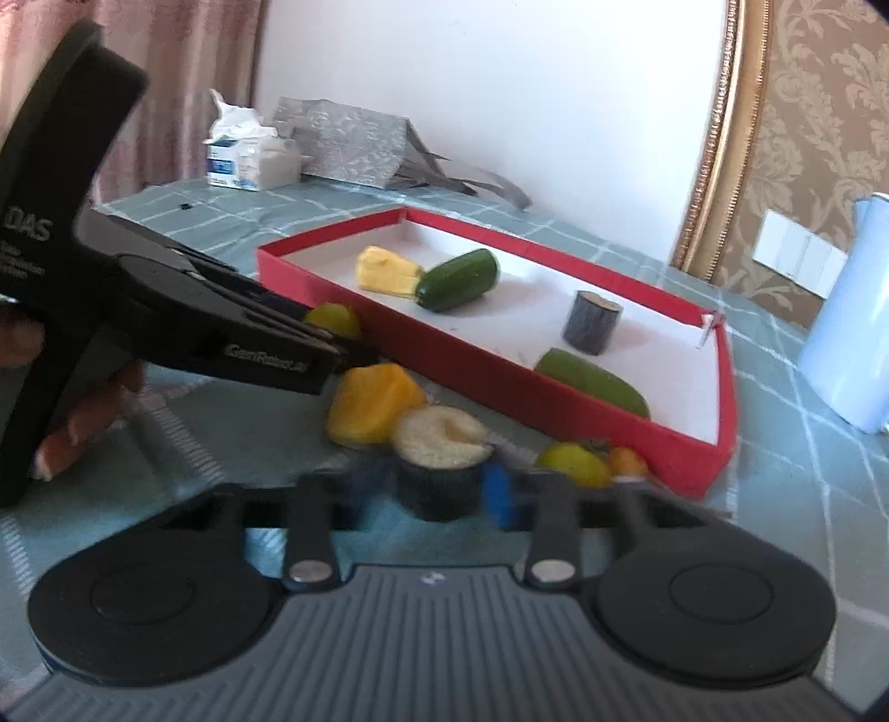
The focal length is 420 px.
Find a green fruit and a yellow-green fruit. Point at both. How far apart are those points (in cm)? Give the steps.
Green fruit: at (467, 276), depth ≈ 28.9 cm
Yellow-green fruit: at (338, 319), depth ≈ 21.2 cm
Gap in the image plane ≈ 8.2 cm
Depth gap = 28.9 - 21.2 = 7.7 cm
Total distance = √(gap in the image plane² + depth gap²) = √(8.2² + 7.7²) = 11.2 cm
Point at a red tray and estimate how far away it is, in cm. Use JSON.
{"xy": [687, 462], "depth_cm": 16.0}
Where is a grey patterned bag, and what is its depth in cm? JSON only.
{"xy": [353, 144], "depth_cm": 58.6}
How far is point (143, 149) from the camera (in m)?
0.871
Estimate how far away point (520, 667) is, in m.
0.039
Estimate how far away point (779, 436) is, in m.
0.224
